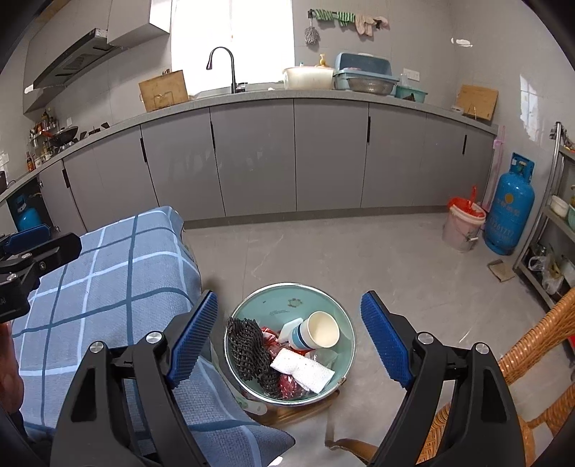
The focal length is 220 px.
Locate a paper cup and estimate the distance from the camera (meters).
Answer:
(318, 331), 0.370 meters

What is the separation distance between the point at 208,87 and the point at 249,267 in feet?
4.478

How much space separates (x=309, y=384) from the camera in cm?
30.6

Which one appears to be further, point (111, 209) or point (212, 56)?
point (111, 209)

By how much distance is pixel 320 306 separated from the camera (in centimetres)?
41.3

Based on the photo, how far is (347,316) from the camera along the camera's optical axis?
353mm

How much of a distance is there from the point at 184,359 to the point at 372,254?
1153 mm

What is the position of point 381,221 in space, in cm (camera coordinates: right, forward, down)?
(61.2, 137.1, -9.7)

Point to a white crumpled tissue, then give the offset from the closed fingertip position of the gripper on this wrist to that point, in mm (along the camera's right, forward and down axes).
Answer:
[304, 370], offset (26, 196, 191)

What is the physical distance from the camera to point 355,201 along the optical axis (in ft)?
4.374

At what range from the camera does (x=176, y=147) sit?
3.413ft

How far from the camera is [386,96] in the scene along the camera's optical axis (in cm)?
95.4

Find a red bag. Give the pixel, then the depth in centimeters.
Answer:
[468,207], 97.6 centimeters

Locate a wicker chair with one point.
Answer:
(532,334)

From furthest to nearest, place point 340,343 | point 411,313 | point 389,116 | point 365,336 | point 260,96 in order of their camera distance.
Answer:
point 389,116
point 260,96
point 411,313
point 365,336
point 340,343

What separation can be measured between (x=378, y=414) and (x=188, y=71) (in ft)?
7.269

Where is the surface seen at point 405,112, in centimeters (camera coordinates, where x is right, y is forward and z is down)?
(68.3, 100.9, -71.6)

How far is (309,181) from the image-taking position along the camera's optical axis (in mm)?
1238

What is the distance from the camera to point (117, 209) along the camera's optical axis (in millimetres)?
1195

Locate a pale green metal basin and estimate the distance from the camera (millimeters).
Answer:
(288,298), 434 millimeters

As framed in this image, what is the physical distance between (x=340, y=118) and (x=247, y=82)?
839 mm

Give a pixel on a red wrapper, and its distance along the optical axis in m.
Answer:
(288,386), 0.336 m

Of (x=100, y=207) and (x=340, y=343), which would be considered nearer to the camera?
(x=340, y=343)
